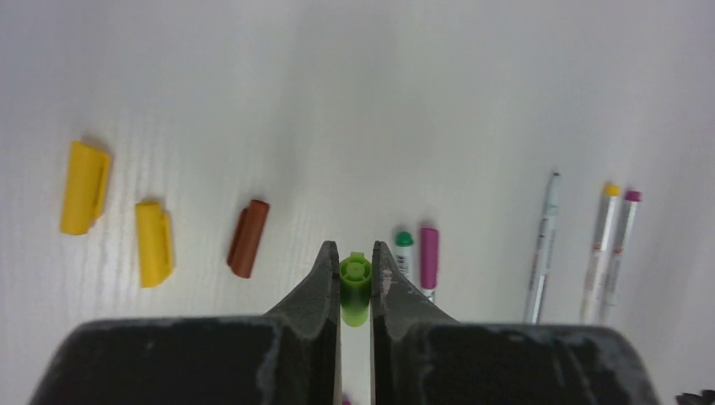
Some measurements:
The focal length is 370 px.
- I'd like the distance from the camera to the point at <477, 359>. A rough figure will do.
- 3cm
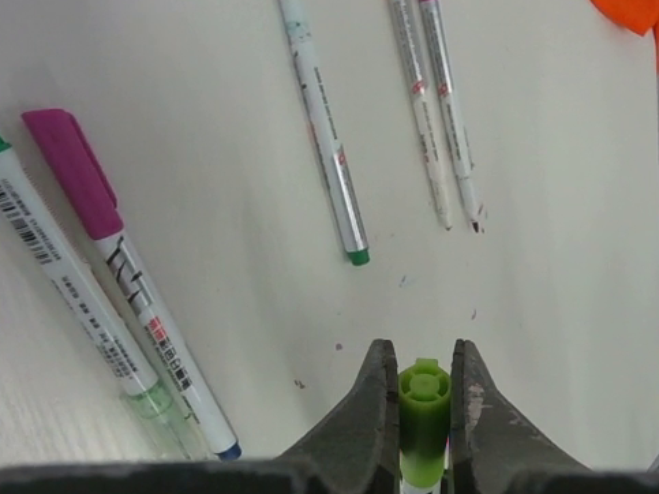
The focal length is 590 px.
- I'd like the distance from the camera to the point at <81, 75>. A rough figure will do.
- 21cm
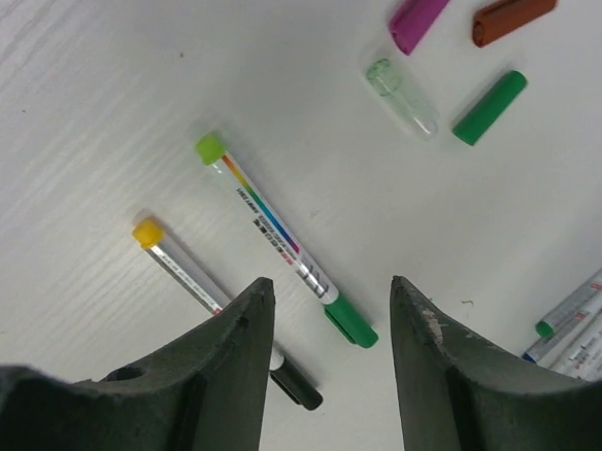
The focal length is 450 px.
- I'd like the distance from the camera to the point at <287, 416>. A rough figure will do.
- 26cm
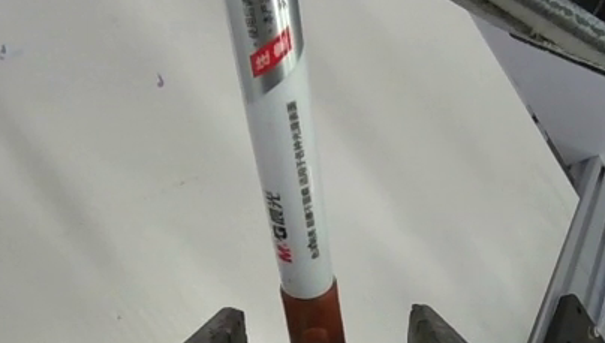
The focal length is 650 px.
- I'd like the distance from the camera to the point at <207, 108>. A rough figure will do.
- 32cm
